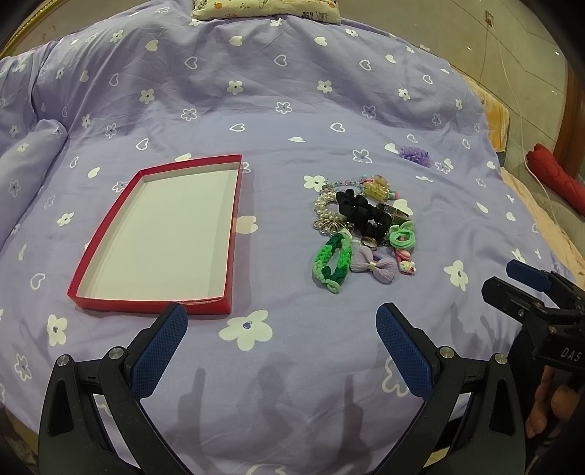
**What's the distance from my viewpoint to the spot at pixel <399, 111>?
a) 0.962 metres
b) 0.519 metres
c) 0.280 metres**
b

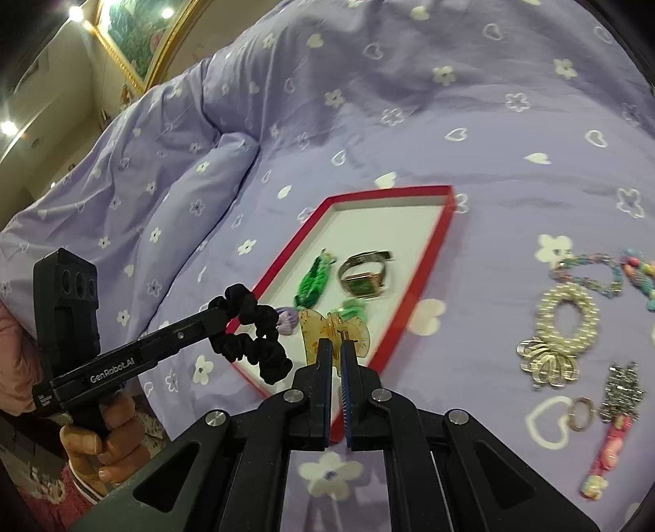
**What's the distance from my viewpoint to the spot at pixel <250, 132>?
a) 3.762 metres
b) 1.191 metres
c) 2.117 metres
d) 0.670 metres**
d

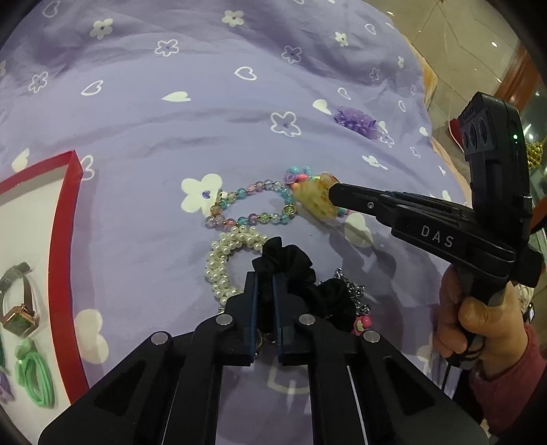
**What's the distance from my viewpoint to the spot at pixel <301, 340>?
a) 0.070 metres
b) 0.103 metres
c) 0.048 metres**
a

